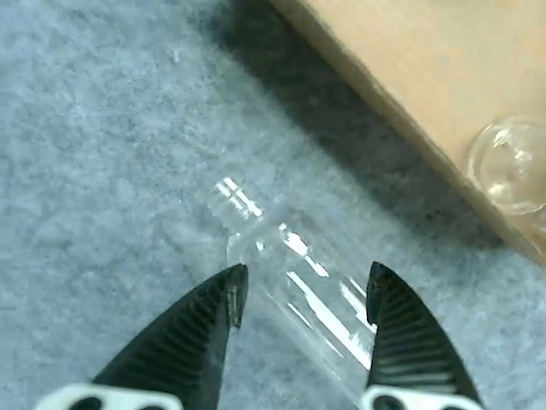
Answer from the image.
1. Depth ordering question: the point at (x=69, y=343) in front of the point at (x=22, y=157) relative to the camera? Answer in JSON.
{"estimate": false}
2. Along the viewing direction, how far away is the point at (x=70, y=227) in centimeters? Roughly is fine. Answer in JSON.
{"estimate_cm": 14}
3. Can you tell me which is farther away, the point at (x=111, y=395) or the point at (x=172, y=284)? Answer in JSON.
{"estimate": "point at (x=172, y=284)"}
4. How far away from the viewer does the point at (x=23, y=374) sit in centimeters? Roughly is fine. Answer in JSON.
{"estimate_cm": 16}
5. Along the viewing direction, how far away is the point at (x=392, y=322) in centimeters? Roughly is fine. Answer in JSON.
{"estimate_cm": 10}
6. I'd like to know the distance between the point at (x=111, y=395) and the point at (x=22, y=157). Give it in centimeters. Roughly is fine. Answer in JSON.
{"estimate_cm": 9}
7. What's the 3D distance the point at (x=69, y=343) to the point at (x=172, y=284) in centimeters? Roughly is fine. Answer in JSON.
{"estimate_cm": 5}
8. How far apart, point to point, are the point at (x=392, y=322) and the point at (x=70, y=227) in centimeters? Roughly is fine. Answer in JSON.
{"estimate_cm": 11}
